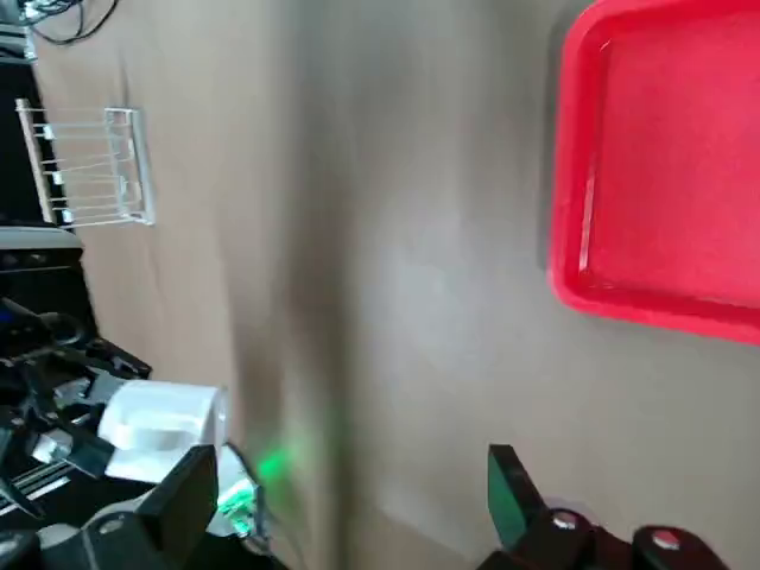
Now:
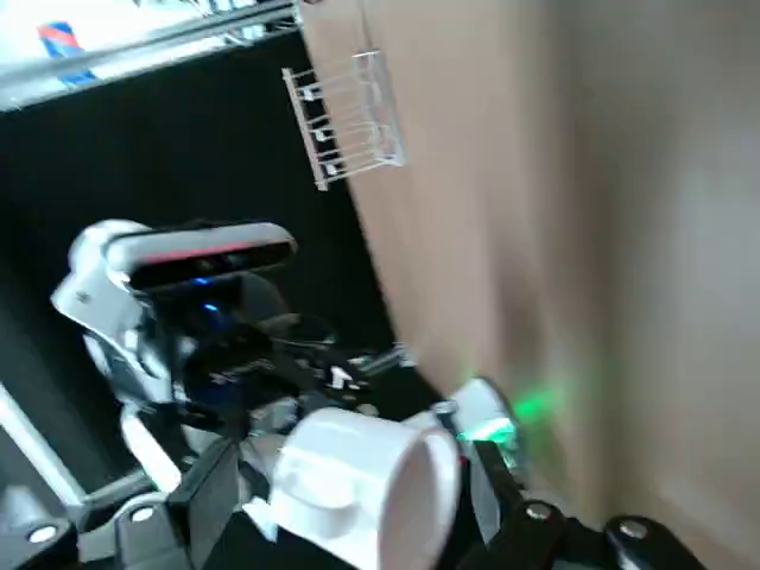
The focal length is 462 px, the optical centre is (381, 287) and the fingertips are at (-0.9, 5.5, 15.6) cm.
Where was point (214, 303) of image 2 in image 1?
[10, 295]
